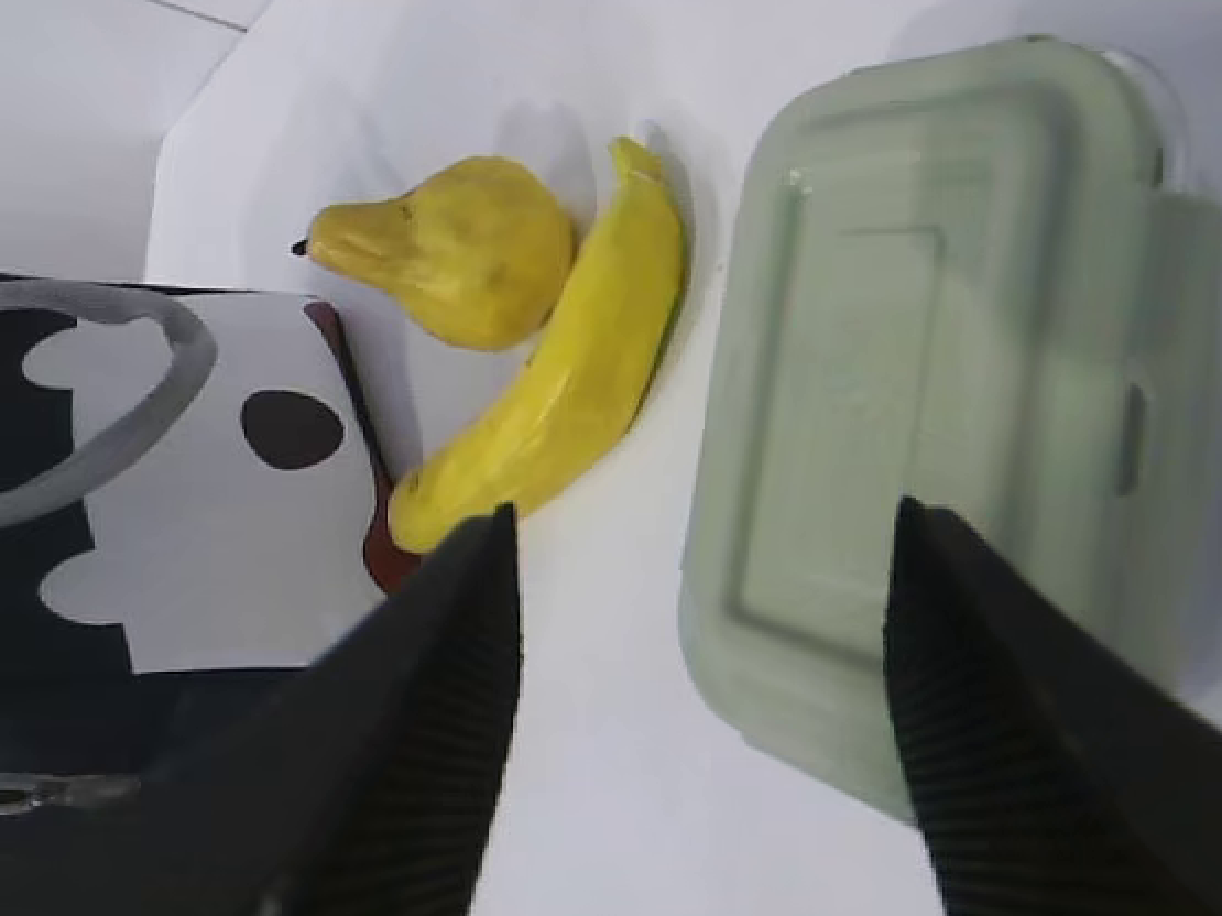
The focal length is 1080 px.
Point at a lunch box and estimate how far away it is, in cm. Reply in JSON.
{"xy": [945, 419], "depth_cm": 19.7}
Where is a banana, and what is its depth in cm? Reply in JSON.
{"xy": [562, 377], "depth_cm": 34.5}
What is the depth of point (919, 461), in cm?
20.1
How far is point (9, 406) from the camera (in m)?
0.456
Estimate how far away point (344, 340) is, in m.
0.563
